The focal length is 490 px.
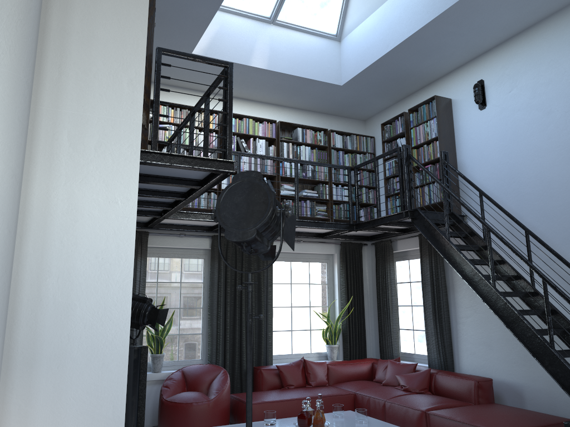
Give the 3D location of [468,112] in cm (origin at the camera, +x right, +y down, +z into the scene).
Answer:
(239, -106, 641)

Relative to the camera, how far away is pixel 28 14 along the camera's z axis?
5.58ft

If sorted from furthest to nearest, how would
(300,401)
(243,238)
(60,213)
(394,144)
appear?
(394,144) > (300,401) > (243,238) > (60,213)

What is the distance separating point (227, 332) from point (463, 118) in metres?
4.23

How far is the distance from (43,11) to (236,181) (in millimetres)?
1109

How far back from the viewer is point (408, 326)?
7310 millimetres

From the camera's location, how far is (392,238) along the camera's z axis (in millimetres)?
7588

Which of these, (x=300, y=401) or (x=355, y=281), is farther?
(x=355, y=281)

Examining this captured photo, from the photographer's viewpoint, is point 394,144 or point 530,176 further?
point 394,144

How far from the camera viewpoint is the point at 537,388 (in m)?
5.20

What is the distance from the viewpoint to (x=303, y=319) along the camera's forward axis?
7441 mm

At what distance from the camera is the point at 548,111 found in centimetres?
538

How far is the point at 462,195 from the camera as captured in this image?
6389 millimetres

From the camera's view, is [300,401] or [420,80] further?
[420,80]

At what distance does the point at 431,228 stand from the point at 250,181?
370 cm

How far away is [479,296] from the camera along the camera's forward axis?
4.92 m

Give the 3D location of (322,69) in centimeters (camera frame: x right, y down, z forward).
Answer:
(54, -178, 706)

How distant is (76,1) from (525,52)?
5.24m

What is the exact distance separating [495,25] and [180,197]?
404 cm

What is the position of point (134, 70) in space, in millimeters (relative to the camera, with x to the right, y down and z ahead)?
(-640, -525, 2105)

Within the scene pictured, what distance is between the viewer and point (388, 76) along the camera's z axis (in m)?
6.88

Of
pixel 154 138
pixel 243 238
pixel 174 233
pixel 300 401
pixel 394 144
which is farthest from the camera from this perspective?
pixel 394 144

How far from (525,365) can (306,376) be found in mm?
2641
